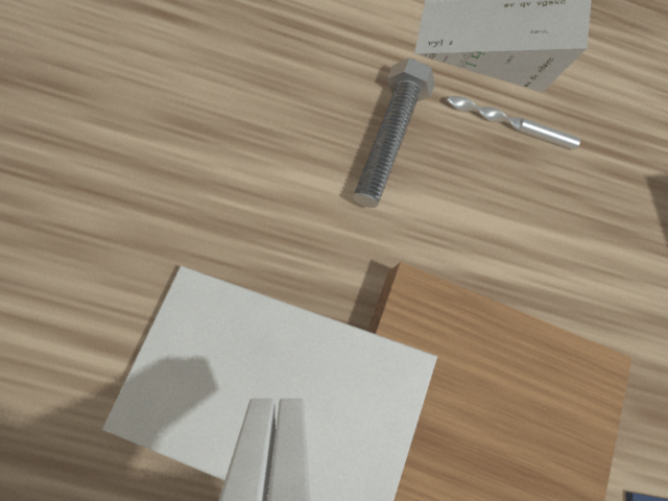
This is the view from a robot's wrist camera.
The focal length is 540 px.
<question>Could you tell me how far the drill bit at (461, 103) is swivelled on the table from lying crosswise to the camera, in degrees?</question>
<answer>15</answer>
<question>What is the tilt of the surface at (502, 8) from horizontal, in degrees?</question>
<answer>28</answer>
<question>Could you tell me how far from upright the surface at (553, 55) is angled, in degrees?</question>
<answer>0</answer>
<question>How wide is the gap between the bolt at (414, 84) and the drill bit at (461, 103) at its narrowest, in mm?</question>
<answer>8</answer>
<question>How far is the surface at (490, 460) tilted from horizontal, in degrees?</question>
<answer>0</answer>
